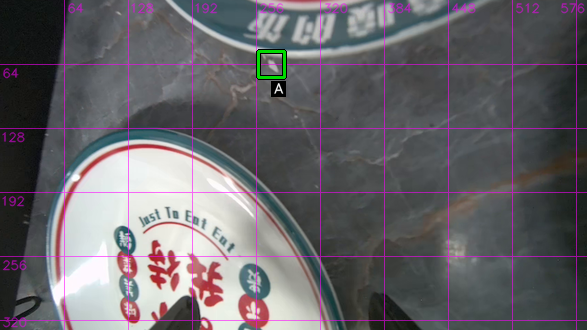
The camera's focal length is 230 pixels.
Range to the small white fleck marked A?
I'd say 108 mm.
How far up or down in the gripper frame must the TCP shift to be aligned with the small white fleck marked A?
Shift 82 mm up to line up.
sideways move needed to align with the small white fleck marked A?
From here, 7 mm left.
